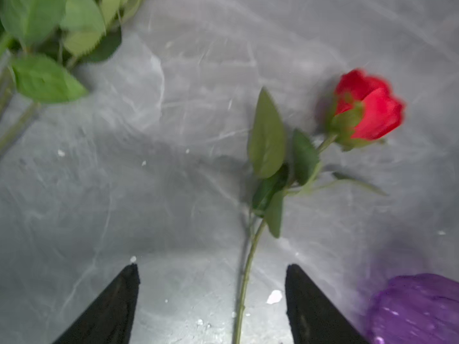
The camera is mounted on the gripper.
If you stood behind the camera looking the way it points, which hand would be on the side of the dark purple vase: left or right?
Right

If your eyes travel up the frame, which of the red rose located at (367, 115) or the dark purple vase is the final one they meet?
The red rose

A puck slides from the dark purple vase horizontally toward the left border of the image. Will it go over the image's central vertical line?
Yes

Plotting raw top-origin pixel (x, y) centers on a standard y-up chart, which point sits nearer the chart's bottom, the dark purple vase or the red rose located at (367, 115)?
The red rose

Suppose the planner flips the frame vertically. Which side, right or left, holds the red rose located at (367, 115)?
Right

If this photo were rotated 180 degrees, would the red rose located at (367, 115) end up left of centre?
Yes

